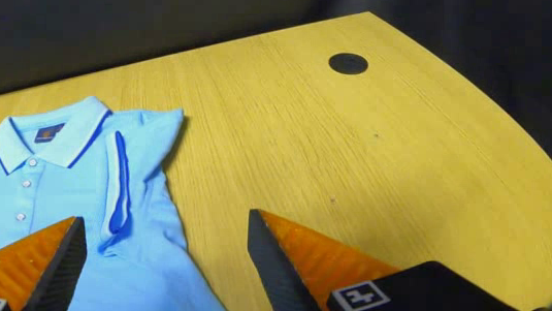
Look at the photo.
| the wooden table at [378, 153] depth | 13 inches |
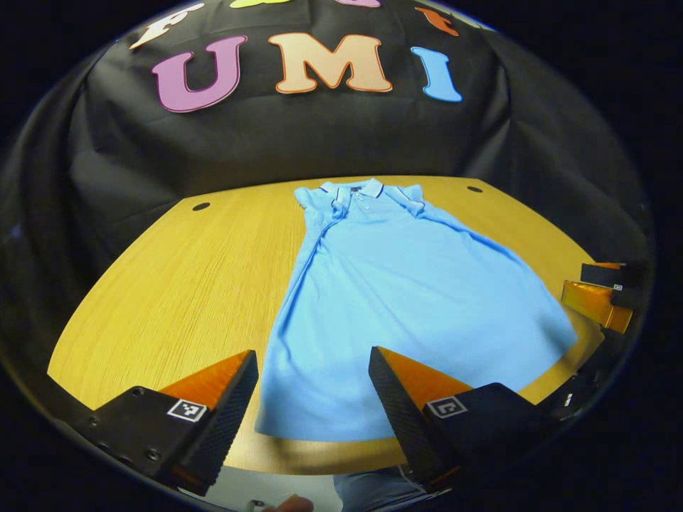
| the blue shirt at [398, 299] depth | 10 inches |
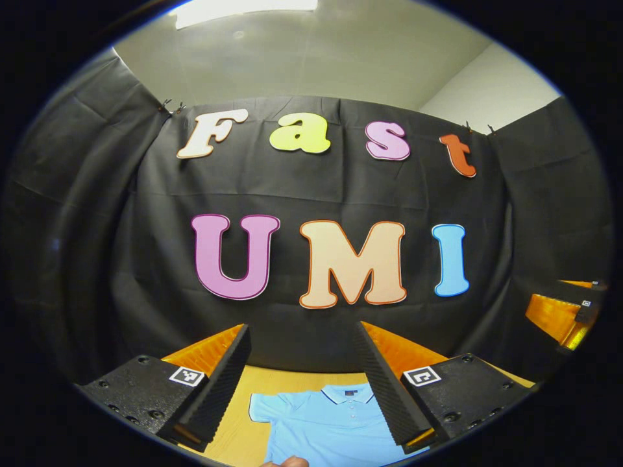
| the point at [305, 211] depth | 26 inches |
